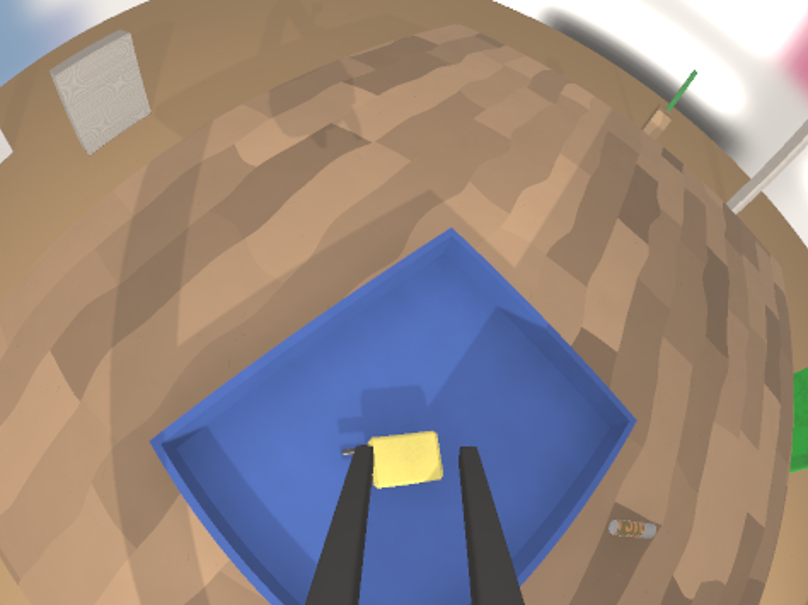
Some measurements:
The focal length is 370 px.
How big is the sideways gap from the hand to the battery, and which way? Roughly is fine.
Right by 18 cm.

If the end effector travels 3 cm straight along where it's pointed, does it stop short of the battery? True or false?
True.

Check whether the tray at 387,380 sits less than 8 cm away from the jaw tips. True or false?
False.

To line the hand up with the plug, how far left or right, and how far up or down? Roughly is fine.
Left by 1 cm and down by 9 cm.

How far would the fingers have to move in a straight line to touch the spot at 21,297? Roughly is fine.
42 cm.

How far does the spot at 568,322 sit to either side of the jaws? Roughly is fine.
Right by 14 cm.

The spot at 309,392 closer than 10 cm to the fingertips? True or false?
False.

